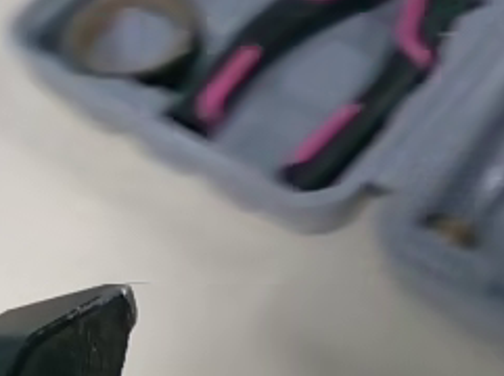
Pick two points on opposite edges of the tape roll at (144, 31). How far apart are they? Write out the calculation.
Actual size: about 4.5 cm
Edges: (64, 18), (202, 42)
Size in the image = sqrt((202 - 64)^2 + (42 - 18)^2) = 140 px
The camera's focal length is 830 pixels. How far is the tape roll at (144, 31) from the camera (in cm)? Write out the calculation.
Distance = focal length * actual size / size in the image = 830 * 4.5 / 140 = 26.7 cm
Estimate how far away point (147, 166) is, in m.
0.23
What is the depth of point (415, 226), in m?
0.21
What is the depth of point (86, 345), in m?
0.09
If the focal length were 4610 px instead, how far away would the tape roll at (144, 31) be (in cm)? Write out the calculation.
Distance = focal length * actual size / size in the image = 4610 * 4.5 / 140 = 148.2 cm
